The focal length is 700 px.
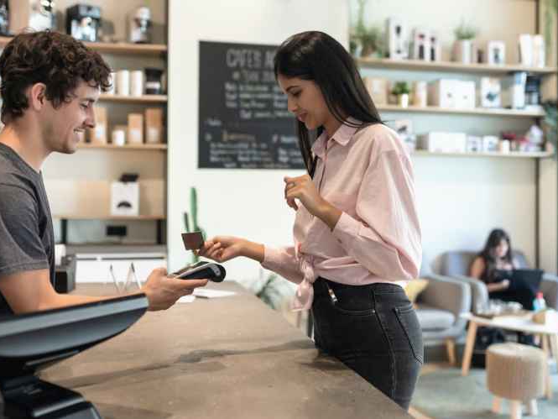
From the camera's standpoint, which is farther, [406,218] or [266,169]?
[266,169]

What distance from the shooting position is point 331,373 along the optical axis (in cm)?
144

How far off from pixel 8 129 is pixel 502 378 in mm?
3142

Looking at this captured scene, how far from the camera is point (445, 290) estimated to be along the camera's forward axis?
199 inches

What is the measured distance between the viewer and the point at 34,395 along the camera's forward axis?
3.39ft

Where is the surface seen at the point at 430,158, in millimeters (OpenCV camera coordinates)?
(1263, -428, 5810)

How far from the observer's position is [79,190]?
5.15m

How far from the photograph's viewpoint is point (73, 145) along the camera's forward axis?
1329 millimetres

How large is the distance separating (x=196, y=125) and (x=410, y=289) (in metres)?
1.95

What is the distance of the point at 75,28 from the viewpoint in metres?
4.87

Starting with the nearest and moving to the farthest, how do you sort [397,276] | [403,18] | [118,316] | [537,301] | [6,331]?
[6,331] < [118,316] < [397,276] < [537,301] < [403,18]

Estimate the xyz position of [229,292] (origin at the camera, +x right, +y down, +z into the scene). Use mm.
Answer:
(-182, 305, 2585)

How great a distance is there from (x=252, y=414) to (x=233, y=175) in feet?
13.0

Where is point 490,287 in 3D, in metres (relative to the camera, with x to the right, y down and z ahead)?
(1.59, 0.59, 5.19)

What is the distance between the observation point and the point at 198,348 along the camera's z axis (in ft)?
5.51

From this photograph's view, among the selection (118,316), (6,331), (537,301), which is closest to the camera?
(6,331)

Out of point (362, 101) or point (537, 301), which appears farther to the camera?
point (537, 301)

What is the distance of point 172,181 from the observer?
4.99 m

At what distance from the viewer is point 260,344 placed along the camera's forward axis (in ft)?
5.60

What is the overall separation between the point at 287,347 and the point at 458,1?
4897 millimetres

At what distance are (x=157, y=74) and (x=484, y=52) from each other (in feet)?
8.81

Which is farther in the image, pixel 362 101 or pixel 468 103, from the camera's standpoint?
pixel 468 103

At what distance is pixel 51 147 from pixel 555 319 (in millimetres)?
4030
